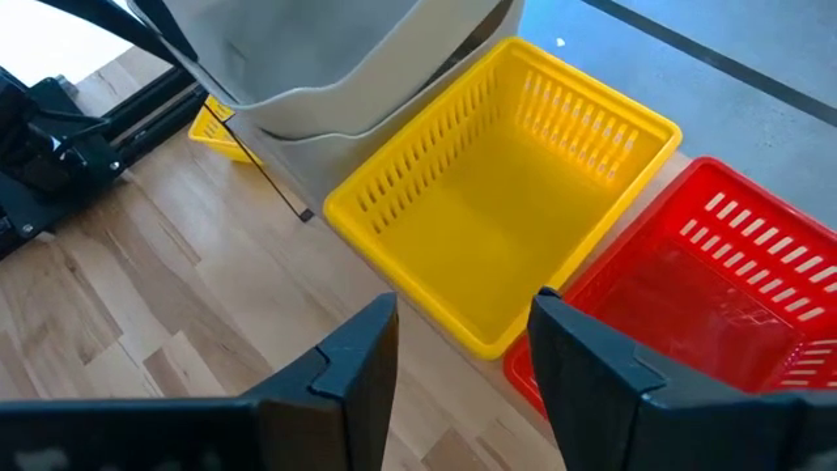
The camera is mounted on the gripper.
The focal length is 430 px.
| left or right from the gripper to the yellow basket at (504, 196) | right |
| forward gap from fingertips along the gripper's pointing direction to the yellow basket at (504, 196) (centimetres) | 17.8 |
